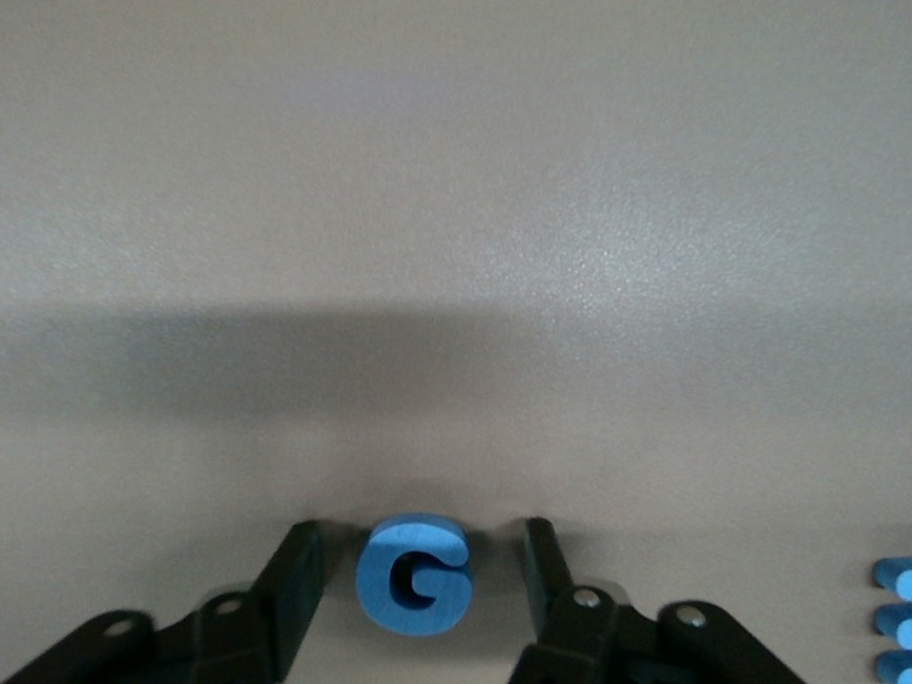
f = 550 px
The lateral and vertical move bringing the gripper in line with the small blue letter located at x=413, y=583 is 0.1 cm left and 0.2 cm down.
